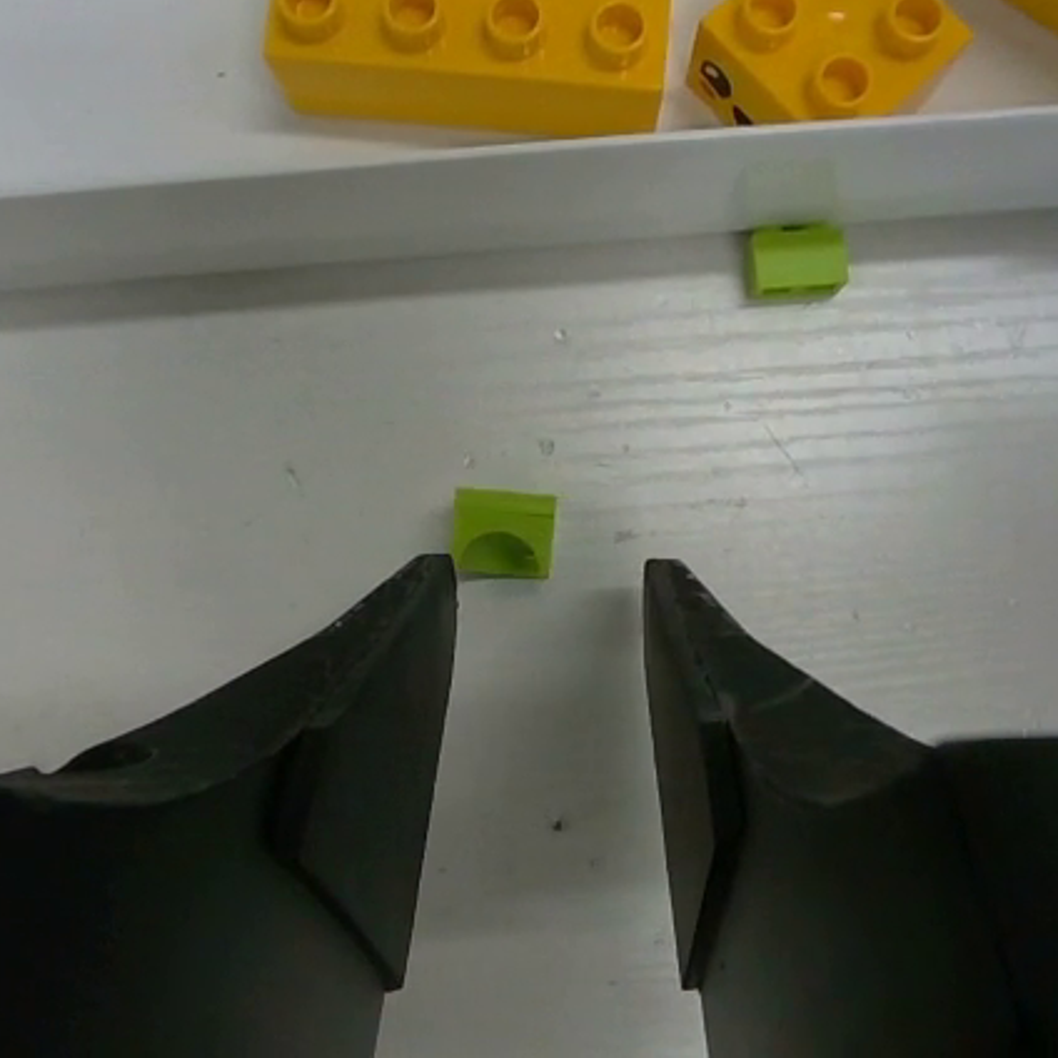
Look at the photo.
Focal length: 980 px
Do you know how wide the lime green brick @ (502, 527) is? Reply in plain English. I'd say 0.6 inches.
Could you estimate how far the yellow brick @ (447, 8) is from the camera? Reply in plain English. Estimated at 6.0 inches.
what depth is the lime green brick @ (502, 527) at
Reply in plain English. Approximately 6.2 inches.
